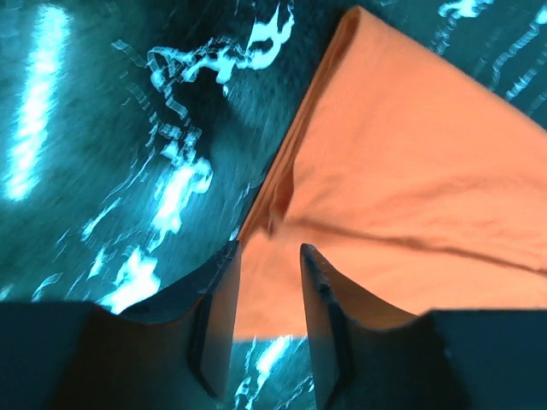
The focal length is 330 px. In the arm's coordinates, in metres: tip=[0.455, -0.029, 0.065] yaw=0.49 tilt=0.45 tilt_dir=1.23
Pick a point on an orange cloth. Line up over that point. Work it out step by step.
Orange cloth: pixel (408, 172)
Going straight down, the gripper lands at: (243, 199)
Gap right in the picture: about 0.109 m
Gap up in the picture: about 0.002 m
Picture right, in the arm's axes = (cos(yaw), sin(yaw)) = (cos(0.49), sin(0.49)) = (0.882, 0.471)
Picture up, in the arm's axes = (-sin(yaw), cos(yaw)) = (-0.471, 0.882)
Move = gap right * picture right + gap up * picture up = 0.109 * (0.882, 0.471) + 0.002 * (-0.471, 0.882) = (0.095, 0.053) m
Target = tip + move = (0.455, -0.029) + (0.095, 0.053) = (0.550, 0.024) m
Distance to move = sqrt(0.095^2 + 0.053^2) = 0.109 m
Lined up already (within 0.02 m)? 0.109 >= 0.02, so no
